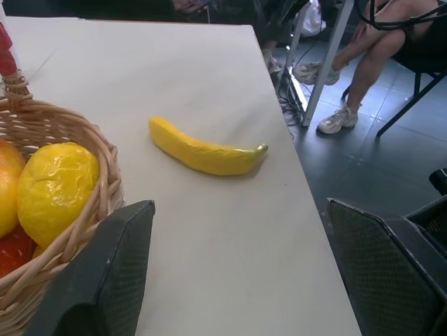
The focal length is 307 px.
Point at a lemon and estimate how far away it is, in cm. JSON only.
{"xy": [55, 191], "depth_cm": 18.7}
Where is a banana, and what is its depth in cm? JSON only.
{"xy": [202, 151], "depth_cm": 32.4}
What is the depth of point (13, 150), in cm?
22.1
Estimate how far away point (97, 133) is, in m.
0.231
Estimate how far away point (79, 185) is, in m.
0.193
